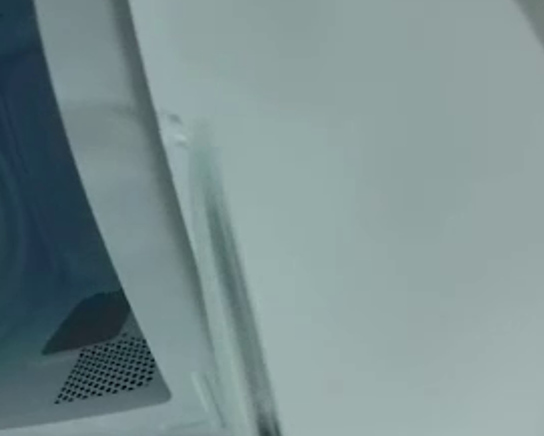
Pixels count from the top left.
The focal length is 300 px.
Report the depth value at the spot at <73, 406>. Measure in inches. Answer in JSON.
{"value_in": 5}
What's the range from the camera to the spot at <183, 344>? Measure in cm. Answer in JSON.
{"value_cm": 12}
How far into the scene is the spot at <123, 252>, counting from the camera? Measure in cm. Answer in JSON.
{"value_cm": 11}
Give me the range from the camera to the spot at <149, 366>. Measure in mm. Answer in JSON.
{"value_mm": 150}
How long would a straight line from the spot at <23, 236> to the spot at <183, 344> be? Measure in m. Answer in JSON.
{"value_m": 0.28}
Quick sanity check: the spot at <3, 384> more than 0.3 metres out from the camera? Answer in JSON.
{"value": false}
